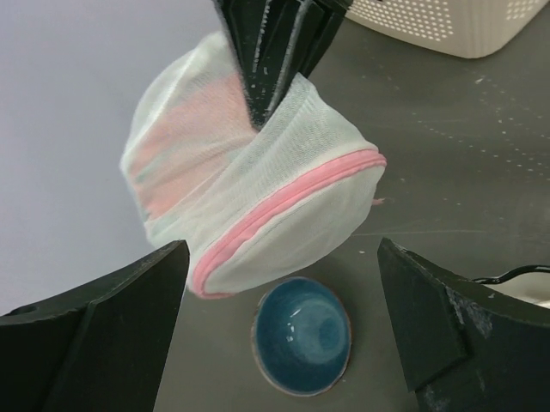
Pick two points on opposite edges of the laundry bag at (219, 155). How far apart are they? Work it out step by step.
Physical size: about 16.0 cm
Edges: (149, 86), (322, 257)
Size in pixels = sqrt((322 - 149)^2 + (257 - 86)^2) = 243 px
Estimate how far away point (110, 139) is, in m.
0.500
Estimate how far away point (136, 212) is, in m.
0.553
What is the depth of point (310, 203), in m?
0.173
